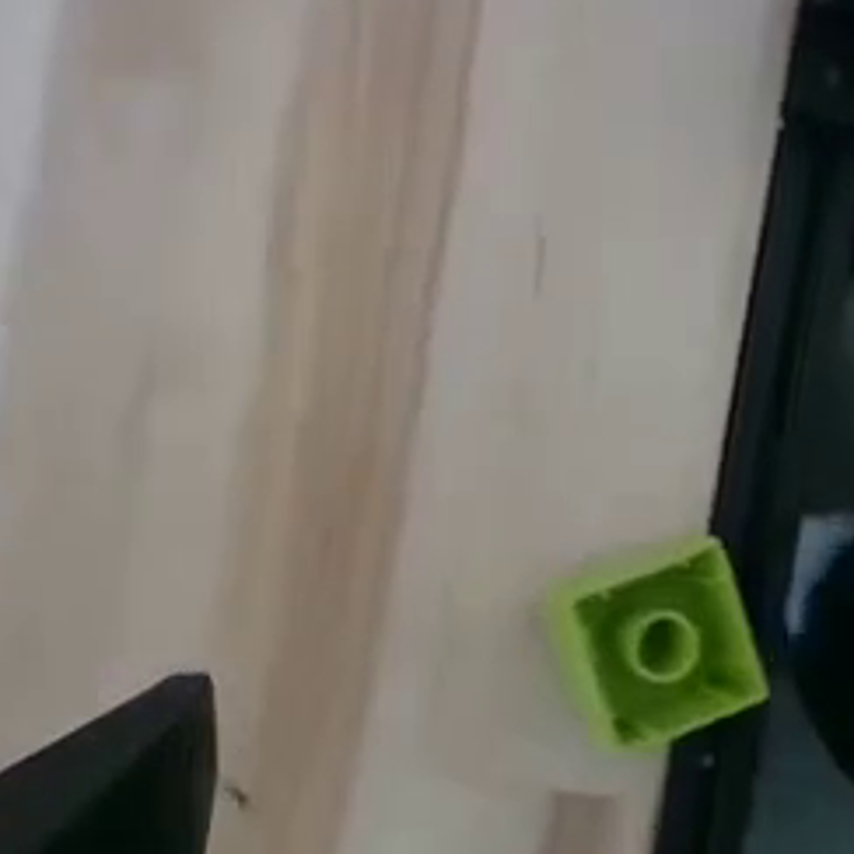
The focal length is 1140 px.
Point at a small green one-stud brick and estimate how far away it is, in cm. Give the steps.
Position in the image: (659, 642)
Endpoints: (566, 676), (746, 619)
Apparent size = sqrt((746 - 566)^2 + (676 - 619)^2) = 189 px
True size: about 3.6 cm
Distance = focal length * true size / apparent size = 1140 * 3.6 / 189 = 21.7 cm
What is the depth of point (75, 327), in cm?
20.5
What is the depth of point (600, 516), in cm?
22.8
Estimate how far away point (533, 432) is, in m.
0.224
